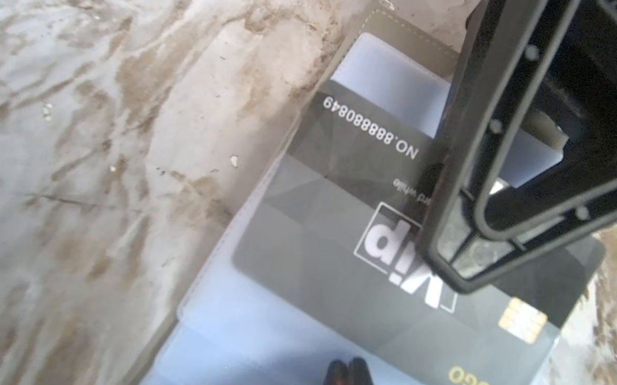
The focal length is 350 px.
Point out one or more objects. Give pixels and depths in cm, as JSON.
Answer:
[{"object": "black VIP card", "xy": [340, 260], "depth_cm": 9.0}]

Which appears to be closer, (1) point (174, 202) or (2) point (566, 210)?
(2) point (566, 210)

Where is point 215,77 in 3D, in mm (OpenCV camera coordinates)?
(-34, -40, 133)

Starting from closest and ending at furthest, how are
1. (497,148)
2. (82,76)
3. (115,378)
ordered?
(497,148) → (115,378) → (82,76)

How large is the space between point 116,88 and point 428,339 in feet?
0.400

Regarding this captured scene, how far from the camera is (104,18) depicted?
13.4cm

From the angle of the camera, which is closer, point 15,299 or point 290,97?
point 15,299

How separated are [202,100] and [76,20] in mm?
51

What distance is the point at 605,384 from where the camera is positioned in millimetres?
116

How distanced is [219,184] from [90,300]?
0.045 meters

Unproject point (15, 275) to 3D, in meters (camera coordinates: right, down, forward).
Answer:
(-0.076, 0.020, 0.102)

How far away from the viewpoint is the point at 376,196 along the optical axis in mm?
91

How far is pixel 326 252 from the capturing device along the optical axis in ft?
0.298

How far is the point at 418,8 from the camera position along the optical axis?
167 millimetres

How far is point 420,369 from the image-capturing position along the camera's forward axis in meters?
0.087

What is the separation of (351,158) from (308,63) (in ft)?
0.215

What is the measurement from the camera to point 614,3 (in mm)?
66

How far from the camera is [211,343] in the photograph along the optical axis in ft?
0.302
